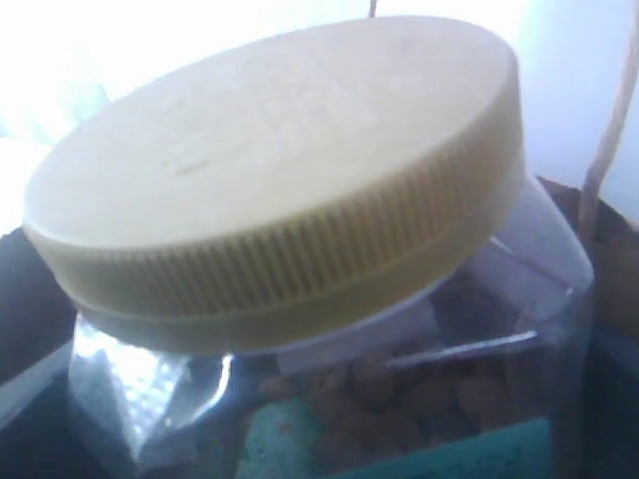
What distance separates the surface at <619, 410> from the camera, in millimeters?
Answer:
91mm
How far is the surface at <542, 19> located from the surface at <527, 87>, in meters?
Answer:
0.063m
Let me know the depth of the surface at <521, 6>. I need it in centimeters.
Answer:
43.3cm
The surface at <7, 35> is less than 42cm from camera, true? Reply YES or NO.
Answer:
NO
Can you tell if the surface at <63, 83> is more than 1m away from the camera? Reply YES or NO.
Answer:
NO
